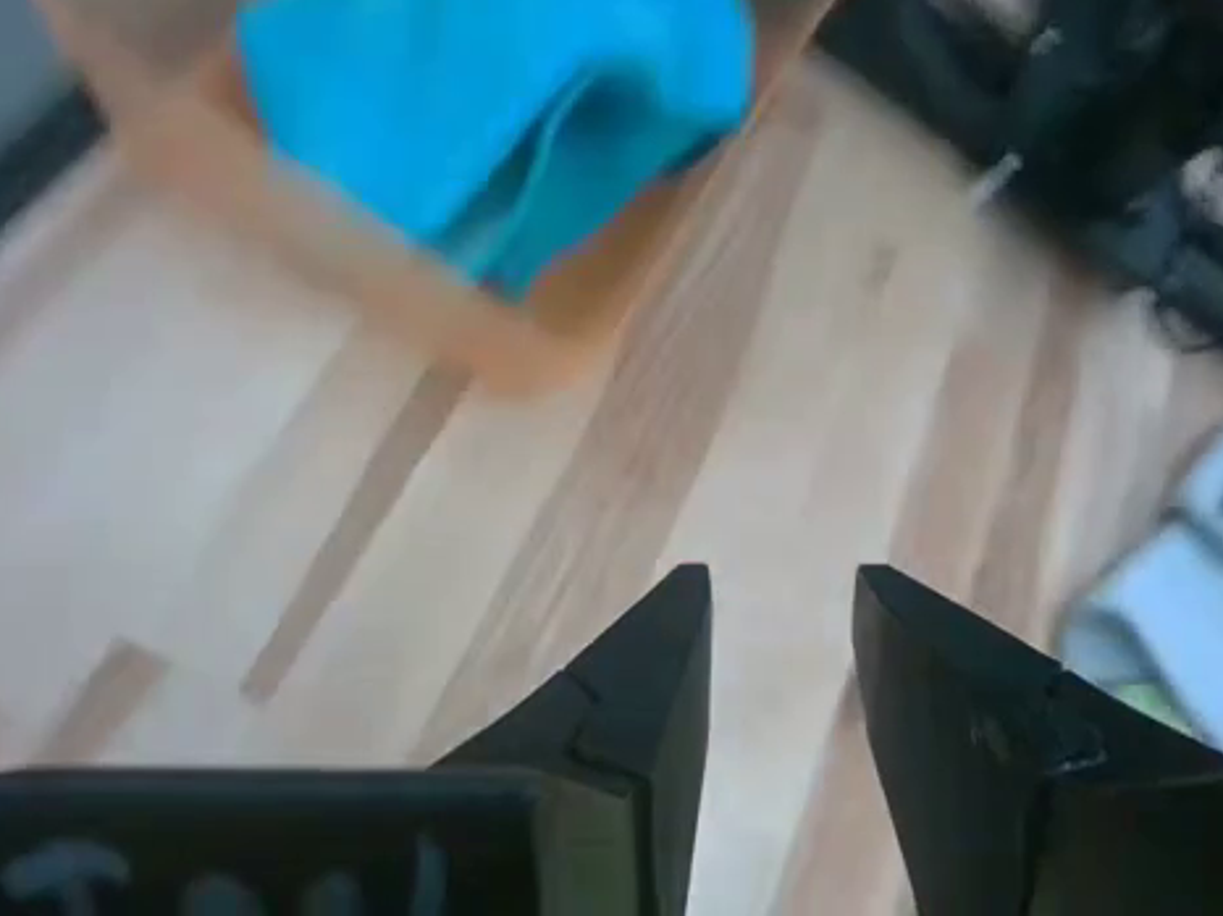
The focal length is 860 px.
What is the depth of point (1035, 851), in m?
0.060
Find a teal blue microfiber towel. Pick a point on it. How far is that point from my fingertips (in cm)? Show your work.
Where the fingertips would meet: pixel (786, 596), depth ~ 10.9 cm
Teal blue microfiber towel: pixel (492, 98), depth ~ 28.1 cm
Ahead = object depth - fingertip depth = 28.1 - 10.9 = 17.2 cm
Right of the fingertips ~ -8.0 cm
Down from the fingertips ~ -13.5 cm
Straight-line distance = sqrt(ahead**2 + right**2 + down**2) = sqrt(17.2**2 + (-8.0)**2 + (-13.5)**2) = 23.3 cm
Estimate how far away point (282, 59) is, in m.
0.280
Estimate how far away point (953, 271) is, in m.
0.419
